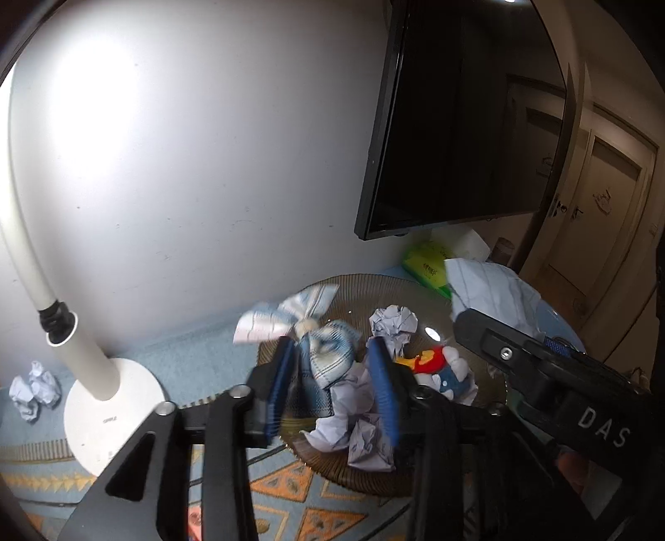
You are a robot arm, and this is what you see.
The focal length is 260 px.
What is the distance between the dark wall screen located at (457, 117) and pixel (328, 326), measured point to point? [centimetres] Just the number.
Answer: 25.0
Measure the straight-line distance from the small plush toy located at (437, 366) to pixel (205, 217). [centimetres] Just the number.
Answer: 27.8
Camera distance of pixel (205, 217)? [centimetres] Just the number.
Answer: 23.9
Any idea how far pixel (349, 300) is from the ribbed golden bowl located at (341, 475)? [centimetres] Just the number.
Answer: 21.0
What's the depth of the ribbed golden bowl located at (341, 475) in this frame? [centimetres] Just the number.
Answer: 16.0
